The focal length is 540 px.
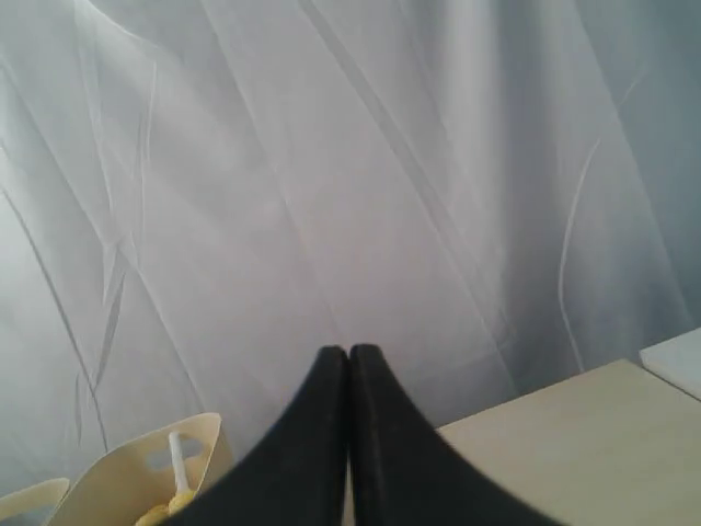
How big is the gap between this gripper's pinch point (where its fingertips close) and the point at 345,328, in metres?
0.72

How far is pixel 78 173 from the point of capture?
2.561 feet

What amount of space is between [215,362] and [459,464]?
81.3 cm

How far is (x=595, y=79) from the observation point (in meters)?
0.80

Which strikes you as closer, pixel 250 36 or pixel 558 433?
pixel 558 433

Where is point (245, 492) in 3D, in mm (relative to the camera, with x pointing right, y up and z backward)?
(-12, -31, -66)

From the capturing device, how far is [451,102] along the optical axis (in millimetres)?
791

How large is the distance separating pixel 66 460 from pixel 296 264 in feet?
1.62

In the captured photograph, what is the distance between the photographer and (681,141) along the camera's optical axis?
2.690 ft

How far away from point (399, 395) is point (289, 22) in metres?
0.75

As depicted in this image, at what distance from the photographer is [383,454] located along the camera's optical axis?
0.07m

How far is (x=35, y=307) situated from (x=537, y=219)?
0.78 meters

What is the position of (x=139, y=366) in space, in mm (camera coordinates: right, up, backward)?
(-324, -196, -843)

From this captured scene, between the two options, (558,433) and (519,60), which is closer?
(558,433)

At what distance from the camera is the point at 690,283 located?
862 mm

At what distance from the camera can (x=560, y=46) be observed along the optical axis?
78.4cm

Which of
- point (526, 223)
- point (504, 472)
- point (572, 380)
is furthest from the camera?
point (526, 223)

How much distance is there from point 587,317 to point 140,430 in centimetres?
73.2

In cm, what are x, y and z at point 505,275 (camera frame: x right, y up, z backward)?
(24.5, -5.5, -84.5)

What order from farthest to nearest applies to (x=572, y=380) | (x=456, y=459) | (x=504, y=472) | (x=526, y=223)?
(x=526, y=223)
(x=572, y=380)
(x=504, y=472)
(x=456, y=459)

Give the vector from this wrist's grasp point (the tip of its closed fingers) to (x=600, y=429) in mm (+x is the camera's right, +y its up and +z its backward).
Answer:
(294, -187, -513)

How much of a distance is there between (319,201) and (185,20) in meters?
0.31

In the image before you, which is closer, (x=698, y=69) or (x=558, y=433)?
(x=558, y=433)

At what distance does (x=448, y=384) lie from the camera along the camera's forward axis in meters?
0.86

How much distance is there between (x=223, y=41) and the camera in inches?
29.73

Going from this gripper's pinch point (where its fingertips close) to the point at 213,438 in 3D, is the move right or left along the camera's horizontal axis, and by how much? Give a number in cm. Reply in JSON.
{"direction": "left", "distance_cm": 17.3}

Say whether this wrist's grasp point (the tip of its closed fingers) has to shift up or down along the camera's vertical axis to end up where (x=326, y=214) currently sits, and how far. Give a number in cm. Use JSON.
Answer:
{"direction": "up", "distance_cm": 7.1}
